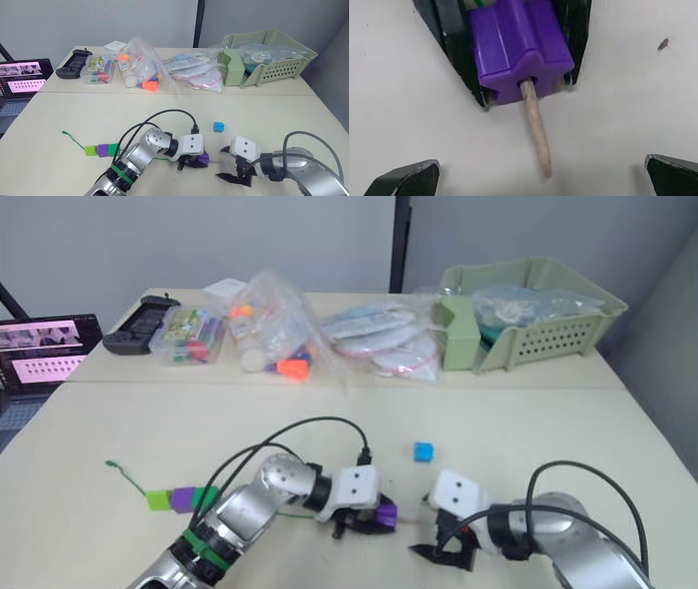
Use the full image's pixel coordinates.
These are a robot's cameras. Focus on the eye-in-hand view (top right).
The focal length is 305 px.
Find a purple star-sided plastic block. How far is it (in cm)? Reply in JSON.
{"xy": [517, 44], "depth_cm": 9.6}
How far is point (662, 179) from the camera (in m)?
0.09
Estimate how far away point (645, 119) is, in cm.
11.9
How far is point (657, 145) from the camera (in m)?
0.12
